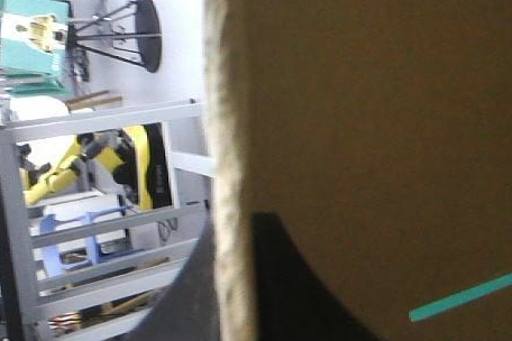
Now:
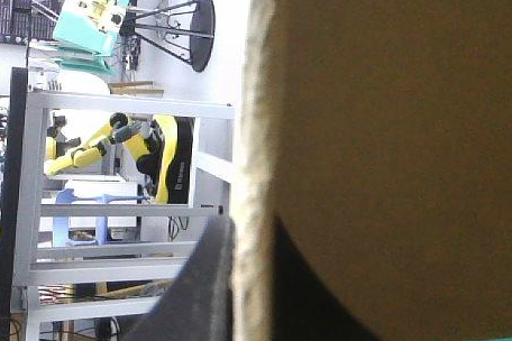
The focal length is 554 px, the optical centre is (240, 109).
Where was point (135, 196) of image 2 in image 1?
[118, 208]
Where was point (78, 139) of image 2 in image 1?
[48, 164]
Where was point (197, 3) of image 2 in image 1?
[136, 4]
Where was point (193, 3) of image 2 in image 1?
[132, 5]
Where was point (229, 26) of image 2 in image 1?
[175, 20]
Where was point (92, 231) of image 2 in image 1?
[83, 251]
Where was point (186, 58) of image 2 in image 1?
[138, 61]
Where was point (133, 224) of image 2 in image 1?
[122, 236]
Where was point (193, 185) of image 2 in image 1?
[174, 186]
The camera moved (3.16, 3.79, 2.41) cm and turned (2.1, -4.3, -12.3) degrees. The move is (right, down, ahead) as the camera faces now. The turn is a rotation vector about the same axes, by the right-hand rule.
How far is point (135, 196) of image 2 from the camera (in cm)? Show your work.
Same point in image 1: (118, 208)
Lens distortion: small
With the camera's turn undone = (118, 208) rotated by (-2.1, 4.3, 12.3) degrees = (140, 204)
Disparity in y = 204 − 196 = 8 px, too small to triangulate
Estimated depth ≈ 373.9 cm
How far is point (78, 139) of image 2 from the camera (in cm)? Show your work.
Same point in image 1: (48, 164)
Lens distortion: small
With the camera's turn undone = (48, 164) rotated by (-2.1, 4.3, 12.3) degrees = (83, 146)
Disparity in y = 146 − 139 = 7 px, too small to triangulate
Estimated depth ≈ 347.9 cm
